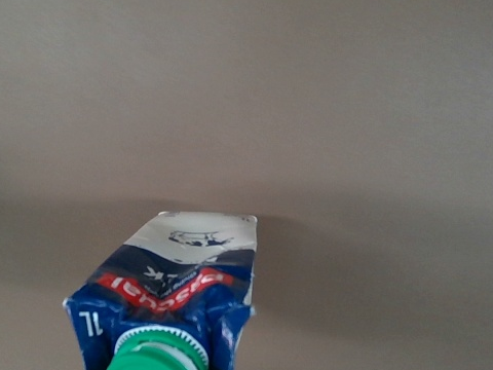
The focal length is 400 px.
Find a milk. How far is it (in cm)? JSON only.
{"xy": [178, 281], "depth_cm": 13.8}
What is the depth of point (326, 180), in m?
0.358
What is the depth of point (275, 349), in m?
0.410
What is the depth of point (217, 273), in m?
0.135
